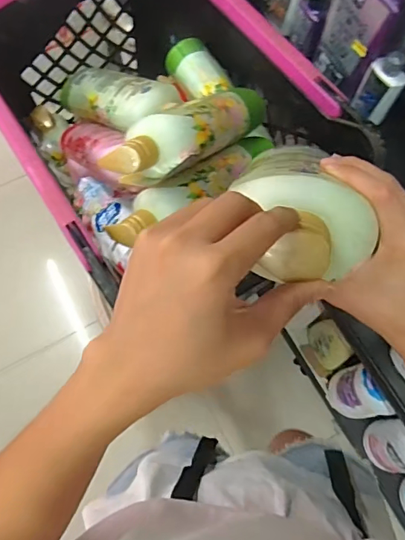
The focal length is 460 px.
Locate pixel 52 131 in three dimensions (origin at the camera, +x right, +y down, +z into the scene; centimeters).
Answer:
(-26.4, -24.4, 76.6)

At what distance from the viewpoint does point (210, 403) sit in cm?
131.6

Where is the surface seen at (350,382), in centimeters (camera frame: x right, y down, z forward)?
(33.7, 25.4, 111.4)

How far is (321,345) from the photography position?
1209 millimetres

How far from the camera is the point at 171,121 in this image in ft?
1.58

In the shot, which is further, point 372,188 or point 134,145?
point 134,145

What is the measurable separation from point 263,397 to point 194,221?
1226 mm

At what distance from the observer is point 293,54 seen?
585 millimetres

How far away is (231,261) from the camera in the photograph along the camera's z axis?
19.6 cm

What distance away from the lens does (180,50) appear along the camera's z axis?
26.41 inches

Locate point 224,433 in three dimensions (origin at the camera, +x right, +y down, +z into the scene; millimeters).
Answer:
(56, 445, 1317)

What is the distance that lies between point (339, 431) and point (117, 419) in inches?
47.36

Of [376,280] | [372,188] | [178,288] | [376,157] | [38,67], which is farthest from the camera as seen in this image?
[38,67]

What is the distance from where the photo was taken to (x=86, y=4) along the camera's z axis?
696mm

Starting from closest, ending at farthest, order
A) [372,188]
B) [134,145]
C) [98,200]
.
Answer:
[372,188] → [134,145] → [98,200]

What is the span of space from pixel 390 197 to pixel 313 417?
47.27 inches

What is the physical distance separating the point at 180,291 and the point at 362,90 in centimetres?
52.9

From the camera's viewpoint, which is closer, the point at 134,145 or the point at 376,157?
the point at 134,145

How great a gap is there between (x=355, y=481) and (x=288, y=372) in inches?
29.60

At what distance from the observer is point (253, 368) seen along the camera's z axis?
1357mm

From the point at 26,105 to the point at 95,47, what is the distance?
16.1cm

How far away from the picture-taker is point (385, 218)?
0.28m
